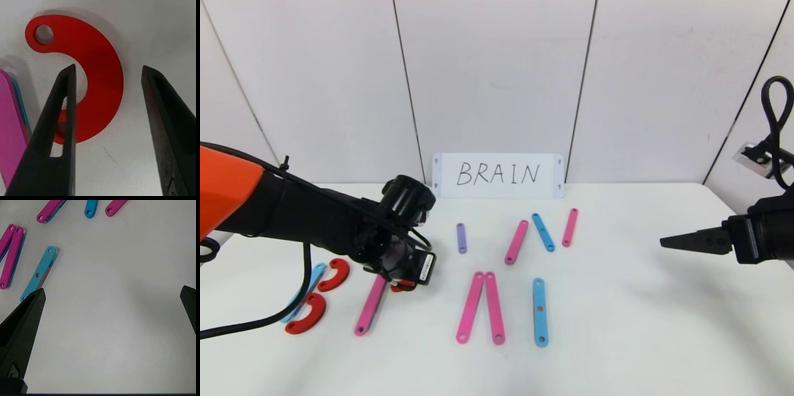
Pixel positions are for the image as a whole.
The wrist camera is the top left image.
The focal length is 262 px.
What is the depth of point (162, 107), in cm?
9.5
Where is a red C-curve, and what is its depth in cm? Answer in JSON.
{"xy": [94, 78], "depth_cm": 13.1}
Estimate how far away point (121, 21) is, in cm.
12.9
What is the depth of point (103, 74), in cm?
13.0
